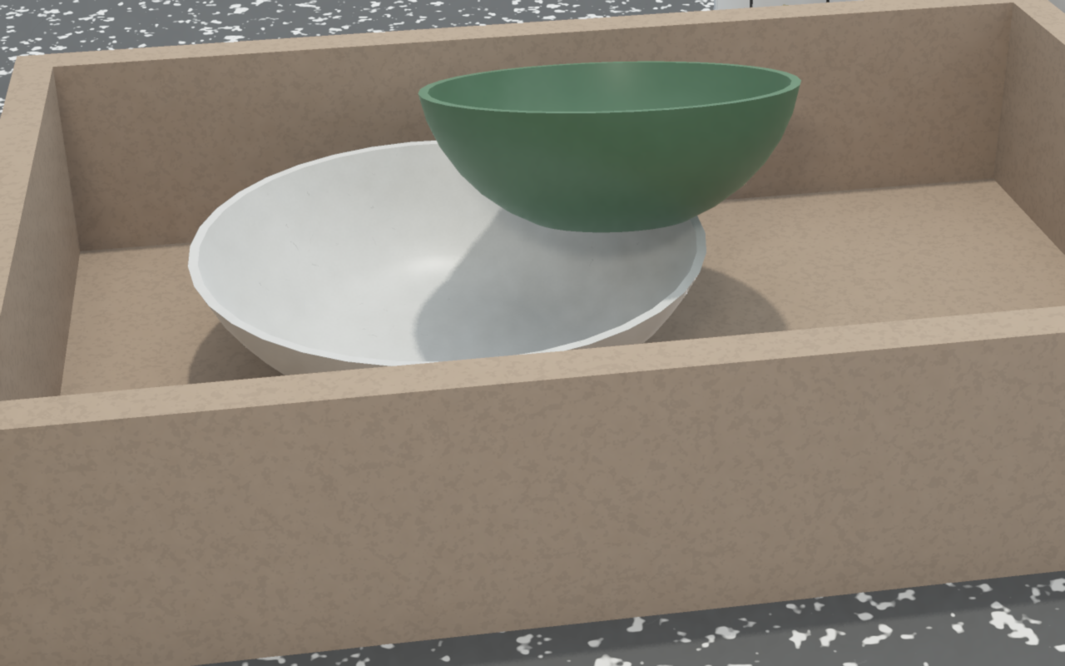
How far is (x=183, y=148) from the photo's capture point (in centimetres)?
66.4

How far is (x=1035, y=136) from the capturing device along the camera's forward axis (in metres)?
0.678

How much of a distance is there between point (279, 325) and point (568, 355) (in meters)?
0.169

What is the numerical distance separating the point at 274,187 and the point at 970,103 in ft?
0.889

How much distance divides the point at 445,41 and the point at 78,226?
5.94 inches

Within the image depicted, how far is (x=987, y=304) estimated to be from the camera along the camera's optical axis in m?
0.630

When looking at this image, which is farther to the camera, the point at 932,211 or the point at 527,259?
the point at 932,211

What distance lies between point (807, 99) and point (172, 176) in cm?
23.9

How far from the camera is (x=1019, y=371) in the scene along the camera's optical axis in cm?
46.6

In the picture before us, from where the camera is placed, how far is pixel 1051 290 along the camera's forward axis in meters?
0.638

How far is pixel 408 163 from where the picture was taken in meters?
0.652

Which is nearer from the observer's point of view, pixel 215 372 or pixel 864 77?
pixel 215 372

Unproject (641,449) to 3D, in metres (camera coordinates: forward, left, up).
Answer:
(0.460, -0.027, -0.029)

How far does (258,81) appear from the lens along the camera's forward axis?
2.153 ft

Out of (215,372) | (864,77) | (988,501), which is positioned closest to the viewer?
(988,501)

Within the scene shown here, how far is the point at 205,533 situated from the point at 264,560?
0.055 ft

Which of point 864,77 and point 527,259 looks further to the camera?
point 864,77

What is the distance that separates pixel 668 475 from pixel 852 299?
192mm

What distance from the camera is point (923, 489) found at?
18.87 inches

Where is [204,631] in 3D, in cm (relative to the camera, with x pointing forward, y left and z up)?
(46.5, 8.3, -7.6)

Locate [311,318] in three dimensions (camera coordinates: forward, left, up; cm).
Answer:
(61.2, 7.4, 0.5)

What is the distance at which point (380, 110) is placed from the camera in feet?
2.194

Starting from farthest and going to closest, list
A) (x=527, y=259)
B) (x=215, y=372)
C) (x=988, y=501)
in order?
(x=527, y=259), (x=215, y=372), (x=988, y=501)
